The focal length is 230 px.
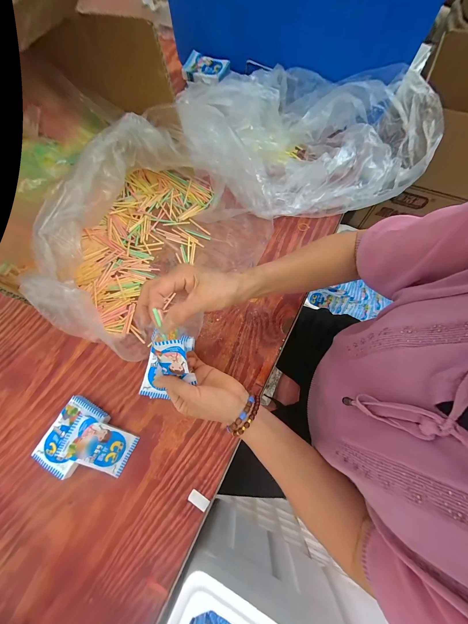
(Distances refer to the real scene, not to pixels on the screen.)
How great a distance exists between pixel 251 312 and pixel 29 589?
1.773 feet

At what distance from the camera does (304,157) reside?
55.9 cm

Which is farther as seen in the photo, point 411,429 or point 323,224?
point 323,224

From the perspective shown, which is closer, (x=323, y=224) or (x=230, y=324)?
(x=230, y=324)

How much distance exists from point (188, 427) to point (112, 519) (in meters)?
0.173

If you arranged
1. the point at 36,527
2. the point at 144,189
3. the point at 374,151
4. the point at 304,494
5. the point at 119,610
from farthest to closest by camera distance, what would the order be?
1. the point at 144,189
2. the point at 374,151
3. the point at 36,527
4. the point at 119,610
5. the point at 304,494

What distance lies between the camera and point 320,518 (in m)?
0.263

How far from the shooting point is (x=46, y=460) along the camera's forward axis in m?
0.362

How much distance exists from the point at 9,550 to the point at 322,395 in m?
0.537

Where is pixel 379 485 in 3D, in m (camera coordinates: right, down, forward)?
(0.121, 0.145, 0.192)

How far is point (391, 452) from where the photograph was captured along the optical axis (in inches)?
7.63

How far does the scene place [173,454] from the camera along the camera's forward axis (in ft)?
1.265

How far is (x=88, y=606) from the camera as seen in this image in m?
0.329

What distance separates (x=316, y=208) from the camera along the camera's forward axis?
1.658ft

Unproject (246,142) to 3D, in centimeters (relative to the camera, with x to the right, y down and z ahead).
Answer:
(2.6, -35.0, 47.4)

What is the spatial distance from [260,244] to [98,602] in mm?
635

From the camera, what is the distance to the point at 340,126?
0.516 metres

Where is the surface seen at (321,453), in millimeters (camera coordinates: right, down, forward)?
(116, 187, 305)

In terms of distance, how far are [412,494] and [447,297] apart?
0.163 meters

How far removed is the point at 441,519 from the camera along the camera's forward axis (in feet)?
0.500

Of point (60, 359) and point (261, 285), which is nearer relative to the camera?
point (261, 285)

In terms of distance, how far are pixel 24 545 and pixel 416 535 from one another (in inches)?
20.91

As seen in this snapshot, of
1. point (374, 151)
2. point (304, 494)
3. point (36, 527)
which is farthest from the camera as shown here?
point (374, 151)
